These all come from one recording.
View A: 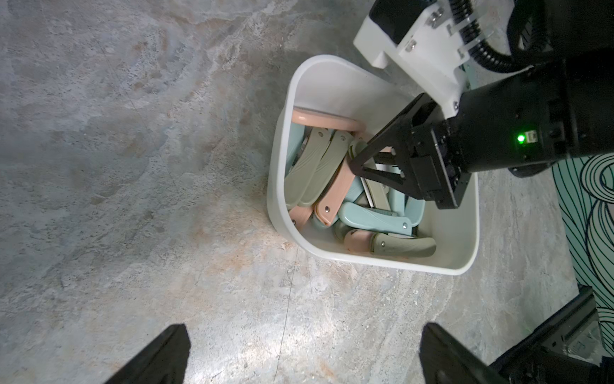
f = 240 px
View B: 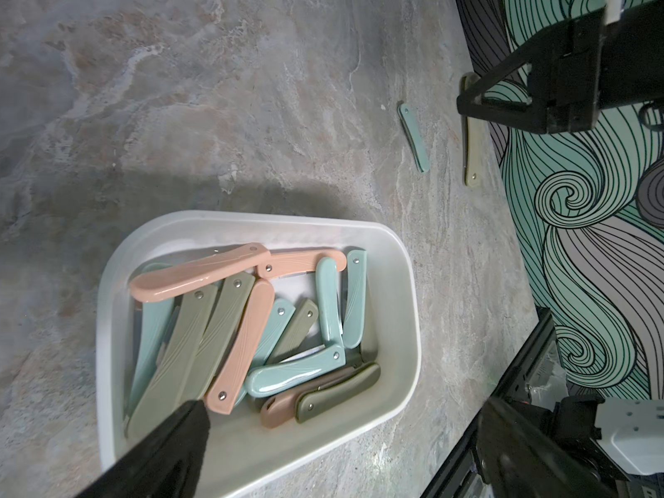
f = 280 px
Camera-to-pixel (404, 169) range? 39.8 cm.
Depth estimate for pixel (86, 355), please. Depth: 18.6 cm.
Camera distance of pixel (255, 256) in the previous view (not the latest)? Depth: 21.5 cm.
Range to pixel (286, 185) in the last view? 28.7 cm or so.
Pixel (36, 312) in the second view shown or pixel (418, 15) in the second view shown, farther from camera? Pixel (418, 15) in the second view shown is deeper.
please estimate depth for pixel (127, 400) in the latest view Its depth is about 18.0 cm.
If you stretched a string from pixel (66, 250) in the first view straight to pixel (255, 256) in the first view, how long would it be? Roughly 13.2 cm in a straight line.
